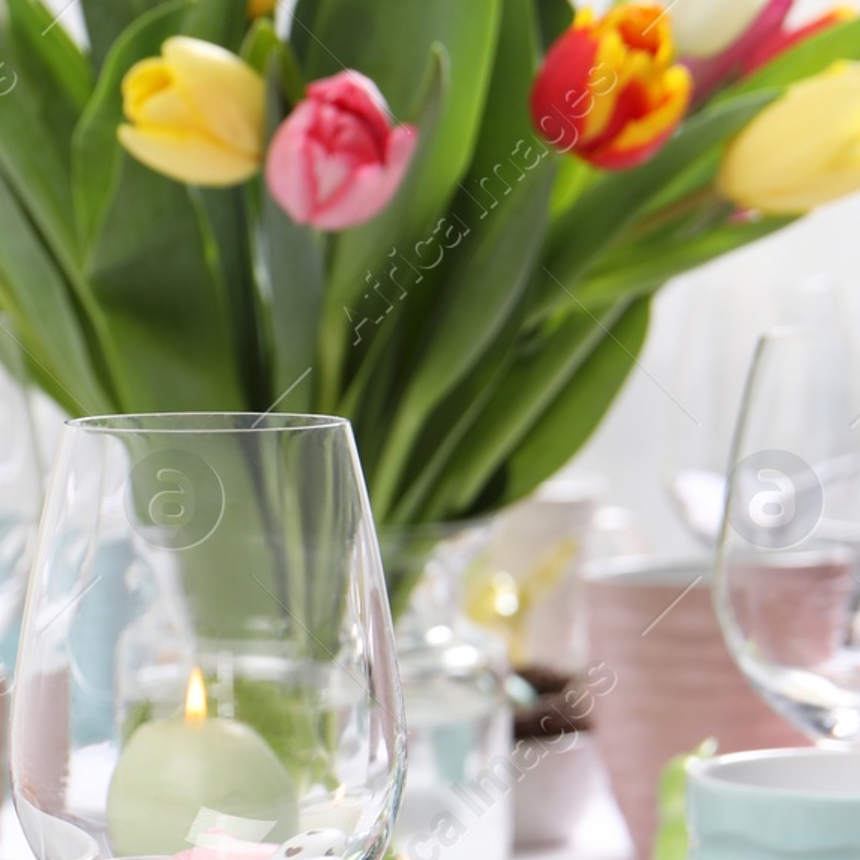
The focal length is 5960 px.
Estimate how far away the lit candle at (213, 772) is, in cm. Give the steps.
Edge pixels: (106, 796), (297, 796)
Real size ~ 3.9 cm
Size in the image = 297 - 106 = 191 px
Depth = focal length * real size / size in the image = 5960 * 3.9 / 191 = 121.7 cm
